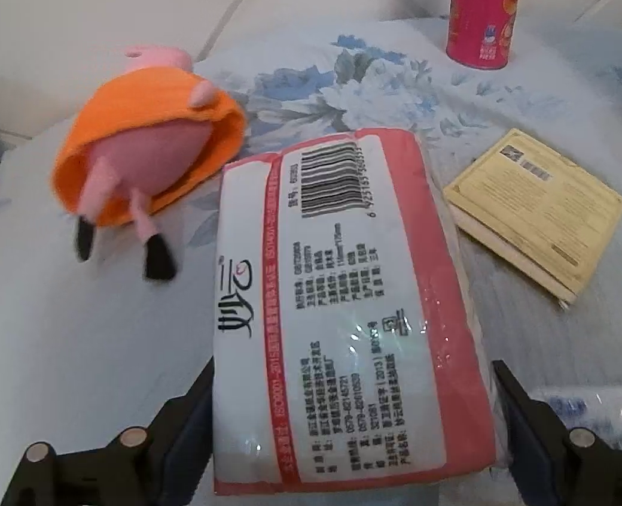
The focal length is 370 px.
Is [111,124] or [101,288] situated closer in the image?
[111,124]

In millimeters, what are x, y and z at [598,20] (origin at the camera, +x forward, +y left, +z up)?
(382, -469, 407)

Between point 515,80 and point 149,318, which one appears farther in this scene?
point 515,80

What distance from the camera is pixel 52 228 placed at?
0.863 feet

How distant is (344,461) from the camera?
0.073 meters

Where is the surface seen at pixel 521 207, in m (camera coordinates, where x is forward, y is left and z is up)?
(0.186, -0.120, 0.027)

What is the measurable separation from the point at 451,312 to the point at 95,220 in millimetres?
212

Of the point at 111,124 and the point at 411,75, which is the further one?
the point at 411,75

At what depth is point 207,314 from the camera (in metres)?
0.194

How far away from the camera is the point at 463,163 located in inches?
8.85

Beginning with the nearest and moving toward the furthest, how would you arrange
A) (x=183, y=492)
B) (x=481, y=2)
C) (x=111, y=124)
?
1. (x=183, y=492)
2. (x=111, y=124)
3. (x=481, y=2)

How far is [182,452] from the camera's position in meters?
0.072

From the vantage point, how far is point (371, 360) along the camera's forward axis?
81 millimetres

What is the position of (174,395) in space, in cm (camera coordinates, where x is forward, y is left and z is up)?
(17.0, 7.1, -7.2)

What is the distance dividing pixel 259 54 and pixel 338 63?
99 mm

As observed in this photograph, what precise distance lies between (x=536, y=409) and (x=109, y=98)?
0.264 meters

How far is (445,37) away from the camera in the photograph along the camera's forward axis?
338 millimetres

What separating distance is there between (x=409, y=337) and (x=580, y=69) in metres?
0.405

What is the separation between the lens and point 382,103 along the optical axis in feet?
0.898

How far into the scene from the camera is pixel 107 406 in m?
0.171

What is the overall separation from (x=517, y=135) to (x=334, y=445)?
0.785 feet

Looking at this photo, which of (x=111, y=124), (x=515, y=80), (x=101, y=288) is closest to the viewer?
(x=111, y=124)

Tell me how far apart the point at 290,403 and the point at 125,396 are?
14.1 cm
